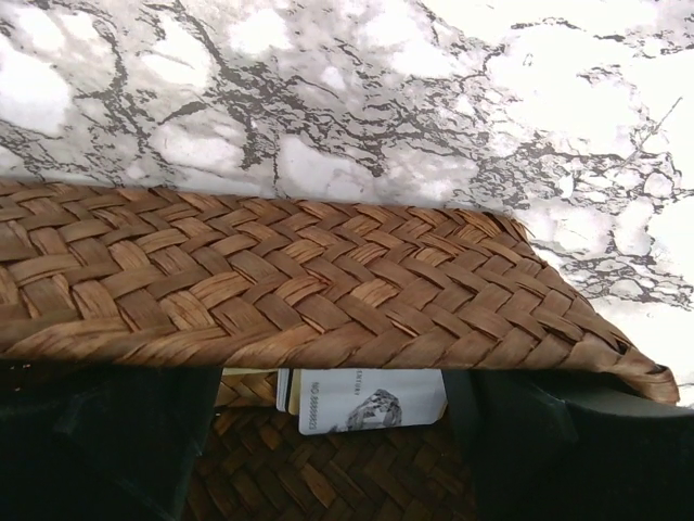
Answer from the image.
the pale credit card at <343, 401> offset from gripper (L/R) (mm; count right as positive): 4
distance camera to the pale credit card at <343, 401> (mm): 164
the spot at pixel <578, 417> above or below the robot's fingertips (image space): below
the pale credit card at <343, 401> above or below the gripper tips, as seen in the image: below
